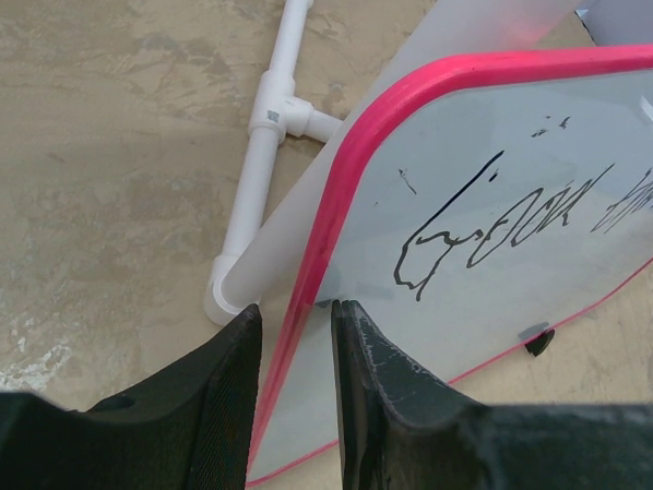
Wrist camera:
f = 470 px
### Distance, please: fingertips to the whiteboard located at [513, 192]. (Unit: cm)
7.8 centimetres

